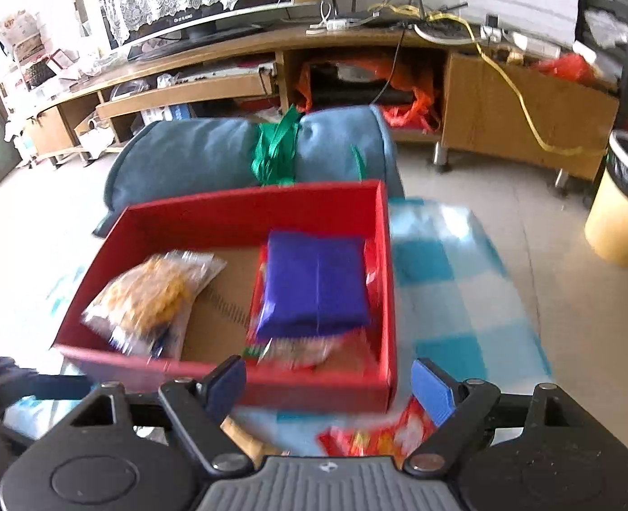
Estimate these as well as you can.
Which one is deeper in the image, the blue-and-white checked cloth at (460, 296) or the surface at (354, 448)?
blue-and-white checked cloth at (460, 296)
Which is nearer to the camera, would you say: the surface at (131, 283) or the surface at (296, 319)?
surface at (296, 319)
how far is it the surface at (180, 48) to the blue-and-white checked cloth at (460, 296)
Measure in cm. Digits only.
103.8
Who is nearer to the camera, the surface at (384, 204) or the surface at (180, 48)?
surface at (384, 204)
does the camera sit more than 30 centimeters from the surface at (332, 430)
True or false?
false
